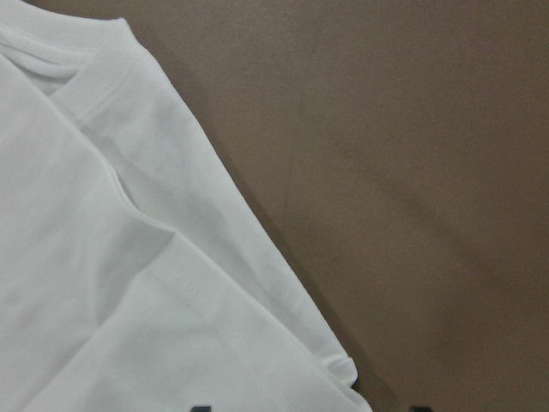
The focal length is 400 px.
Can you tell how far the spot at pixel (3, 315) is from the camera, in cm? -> 20
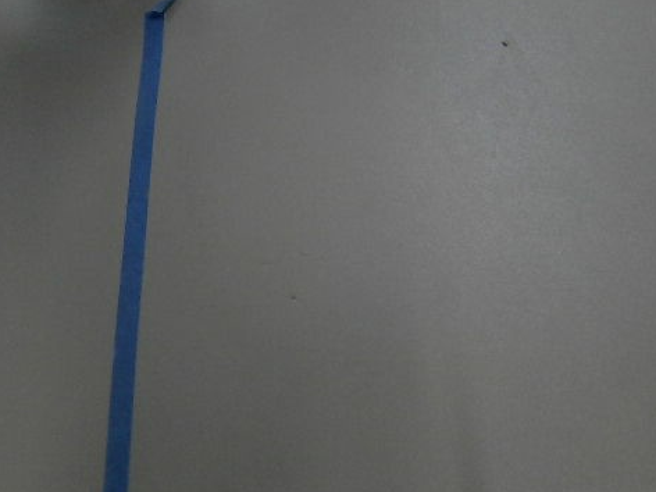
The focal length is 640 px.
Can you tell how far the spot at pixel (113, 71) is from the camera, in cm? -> 34
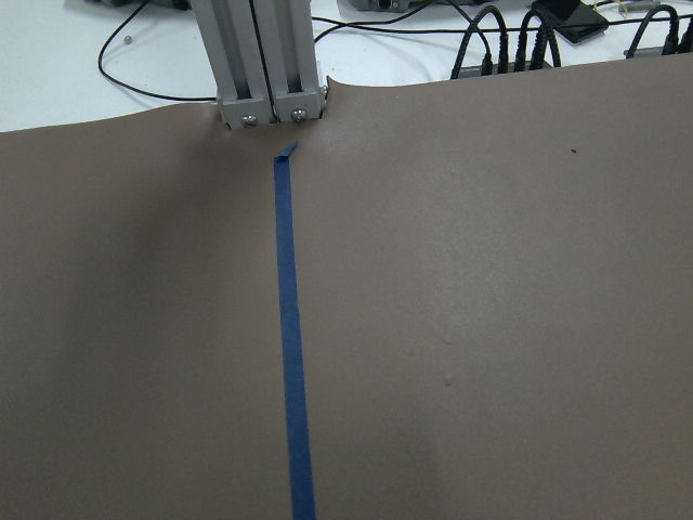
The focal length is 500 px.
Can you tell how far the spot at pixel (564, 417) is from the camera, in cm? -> 23
